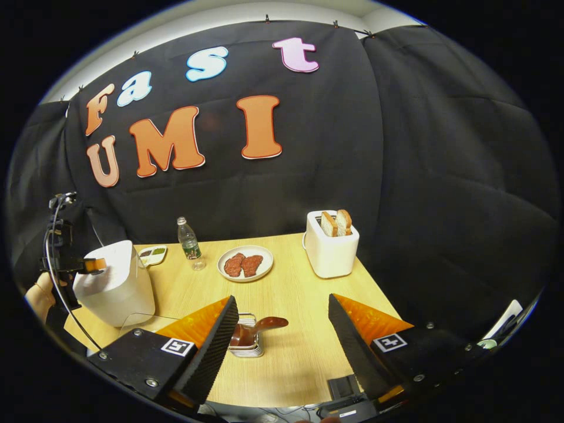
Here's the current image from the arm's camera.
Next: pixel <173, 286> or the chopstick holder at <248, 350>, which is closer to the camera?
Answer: Between pixel <173, 286> and the chopstick holder at <248, 350>, the lens is nearest to the chopstick holder at <248, 350>.
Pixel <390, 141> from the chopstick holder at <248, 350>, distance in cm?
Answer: The vector from pixel <390, 141> to the chopstick holder at <248, 350> has a length of 96.8 cm.
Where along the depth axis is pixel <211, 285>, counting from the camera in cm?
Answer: Measured from the camera, pixel <211, 285> is 54.5 cm away.
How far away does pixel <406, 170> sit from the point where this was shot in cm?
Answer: The camera is separated from pixel <406, 170> by 65.0 cm.
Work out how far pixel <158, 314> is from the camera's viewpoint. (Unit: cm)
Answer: The distance between the lens and pixel <158, 314> is 39.7 cm.
